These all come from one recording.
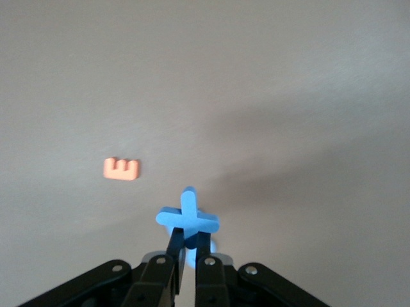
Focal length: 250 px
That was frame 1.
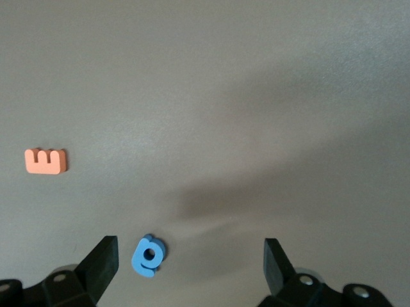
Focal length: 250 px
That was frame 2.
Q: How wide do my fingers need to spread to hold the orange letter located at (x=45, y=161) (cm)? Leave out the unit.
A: 2.0
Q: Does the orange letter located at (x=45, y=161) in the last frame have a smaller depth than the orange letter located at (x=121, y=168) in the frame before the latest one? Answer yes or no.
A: Yes
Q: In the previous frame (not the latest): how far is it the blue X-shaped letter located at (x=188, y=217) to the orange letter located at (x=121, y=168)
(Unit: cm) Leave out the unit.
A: 12.7
